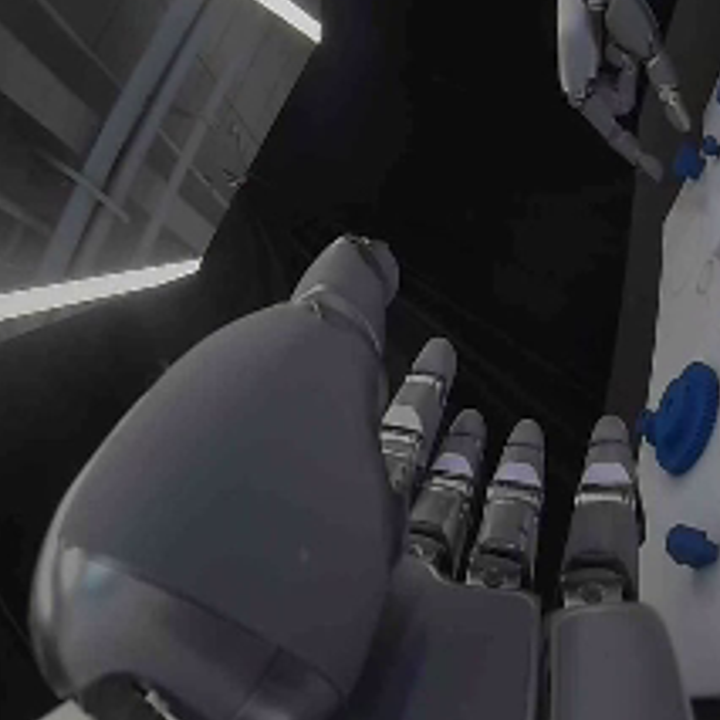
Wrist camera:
Operator: The point at <194, 136> — depth?
Robot: The photo places the point at <194, 136> at a depth of 2.54m.
Operator: Along the viewing direction, how far away is the point at <89, 258>?
Robot: The photo places the point at <89, 258> at a depth of 2.26m.
Operator: Depth reading at the point at <515, 380>?
Robot: The camera sees the point at <515, 380> at a depth of 1.13m.
Operator: Nearer to camera: the point at <123, 190>, or the point at <28, 62>?
Robot: Measured from the camera, the closer of the point at <123, 190> and the point at <28, 62> is the point at <28, 62>.
